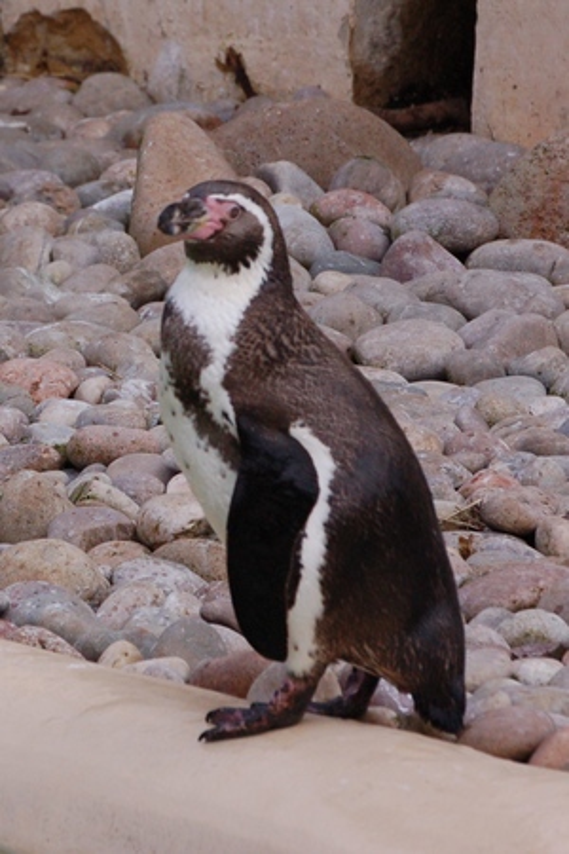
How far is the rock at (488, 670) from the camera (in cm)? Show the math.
Edge pixels: (465, 670), (511, 670)
Physical span: about 9.9 cm
Span in the image = 511 - 465 = 46 px
Focal length: about 3760 px
Depth = focal length * physical span / span in the image = 3760 * 9.9 / 46 = 809.2 cm
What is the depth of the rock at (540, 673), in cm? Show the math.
Edge pixels: (512, 667), (563, 667)
Physical span: about 11.1 cm
Span in the image = 563 - 512 = 51 px
Depth = focal length * physical span / span in the image = 3760 * 11.1 / 51 = 818.4 cm
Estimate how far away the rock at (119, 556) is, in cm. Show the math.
Edge pixels: (104, 576), (146, 547)
Physical span: about 13.8 cm
Span in the image = sqrt((146 - 104)^2 + (576 - 547)^2) = 51 px
Depth = focal length * physical span / span in the image = 3760 * 13.8 / 51 = 1017.4 cm
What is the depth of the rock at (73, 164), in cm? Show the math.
Edge pixels: (42, 144), (96, 179)
Physical span: about 34.2 cm
Span in the image = sqrt((96 - 42)^2 + (179 - 144)^2) = 64 px
Depth = focal length * physical span / span in the image = 3760 * 34.2 / 64 = 2009.3 cm
